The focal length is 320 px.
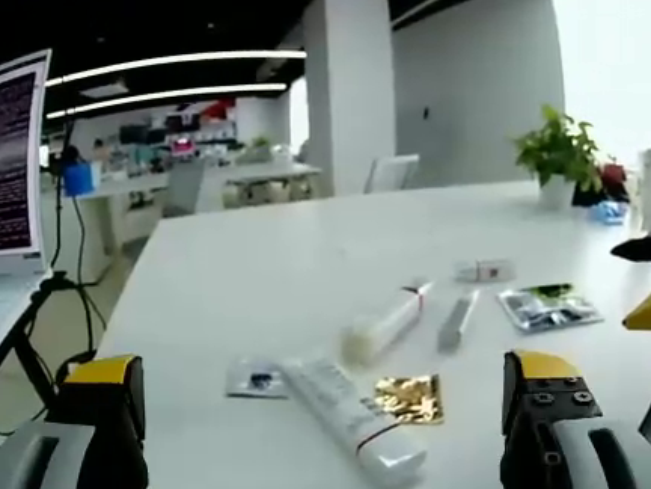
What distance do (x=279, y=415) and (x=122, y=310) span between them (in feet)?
1.089

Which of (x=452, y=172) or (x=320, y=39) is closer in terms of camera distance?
(x=320, y=39)

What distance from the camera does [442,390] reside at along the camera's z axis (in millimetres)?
277

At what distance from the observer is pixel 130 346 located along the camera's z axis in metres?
0.343

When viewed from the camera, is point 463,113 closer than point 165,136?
Yes

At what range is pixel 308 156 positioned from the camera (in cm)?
323.9

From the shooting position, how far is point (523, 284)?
461mm

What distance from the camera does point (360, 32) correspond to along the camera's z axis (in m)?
2.457

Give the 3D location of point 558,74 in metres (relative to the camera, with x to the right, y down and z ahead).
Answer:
(1.829, -1.257, 1.718)

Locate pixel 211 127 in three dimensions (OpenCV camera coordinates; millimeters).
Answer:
(-1795, -1832, 4588)

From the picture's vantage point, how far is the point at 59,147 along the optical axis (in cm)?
364.1

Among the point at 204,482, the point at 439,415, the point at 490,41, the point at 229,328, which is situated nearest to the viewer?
the point at 204,482

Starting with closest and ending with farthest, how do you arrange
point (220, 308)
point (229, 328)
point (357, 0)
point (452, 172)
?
point (229, 328) → point (220, 308) → point (357, 0) → point (452, 172)

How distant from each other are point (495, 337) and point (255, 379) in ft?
0.932

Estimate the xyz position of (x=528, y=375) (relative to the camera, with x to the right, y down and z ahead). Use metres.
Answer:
(0.068, 0.045, 0.086)

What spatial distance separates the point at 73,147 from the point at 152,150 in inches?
60.62

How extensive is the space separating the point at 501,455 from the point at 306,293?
1.197 feet

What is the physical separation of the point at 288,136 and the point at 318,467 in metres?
5.074

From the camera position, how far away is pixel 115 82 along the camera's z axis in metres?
4.017

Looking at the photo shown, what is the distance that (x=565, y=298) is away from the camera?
389mm

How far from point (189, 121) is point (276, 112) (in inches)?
58.36

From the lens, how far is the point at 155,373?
30.3 centimetres

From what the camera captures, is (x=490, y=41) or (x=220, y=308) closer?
(x=220, y=308)
